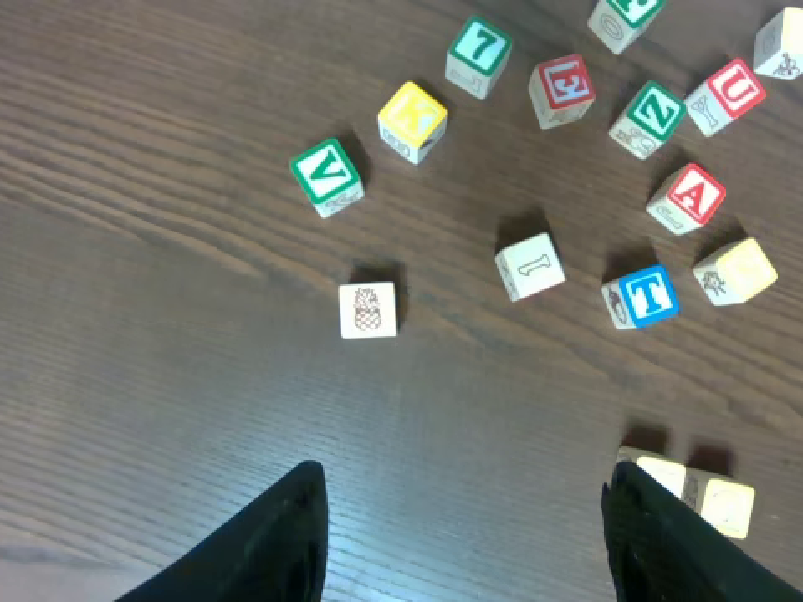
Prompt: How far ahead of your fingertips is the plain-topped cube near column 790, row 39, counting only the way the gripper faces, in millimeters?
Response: 308 millimeters more.

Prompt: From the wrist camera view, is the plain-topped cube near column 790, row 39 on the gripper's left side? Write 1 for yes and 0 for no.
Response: 0

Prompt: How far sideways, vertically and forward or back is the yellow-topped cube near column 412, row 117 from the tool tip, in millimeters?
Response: Go 28 millimeters to the left, 30 millimeters up and 256 millimeters forward.

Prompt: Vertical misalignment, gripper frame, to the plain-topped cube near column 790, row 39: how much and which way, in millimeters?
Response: You need 72 millimeters up.

